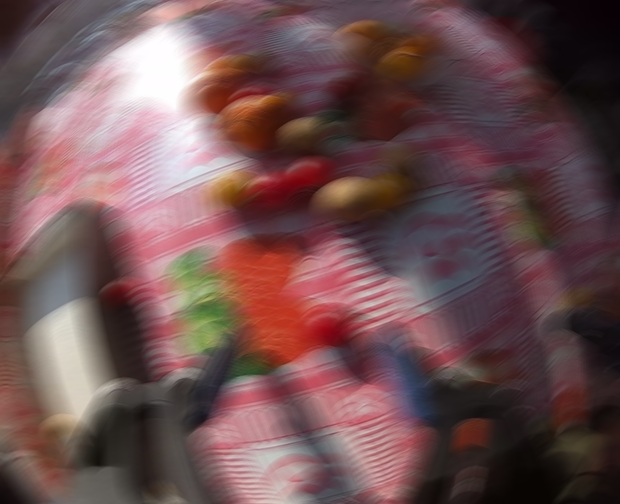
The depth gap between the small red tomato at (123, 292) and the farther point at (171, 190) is 24 millimeters.
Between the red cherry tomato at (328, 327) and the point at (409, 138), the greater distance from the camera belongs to the point at (409, 138).
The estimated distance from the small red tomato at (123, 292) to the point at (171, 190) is 75 millimeters.
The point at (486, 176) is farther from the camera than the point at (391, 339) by 42 millimeters.
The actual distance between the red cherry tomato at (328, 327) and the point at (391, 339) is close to 29 millimeters.
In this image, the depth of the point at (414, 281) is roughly 128 millimeters.
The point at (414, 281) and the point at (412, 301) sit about 11 millimeters from each other.
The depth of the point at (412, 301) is 126 millimeters.
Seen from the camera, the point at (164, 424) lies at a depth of 47 millimeters.
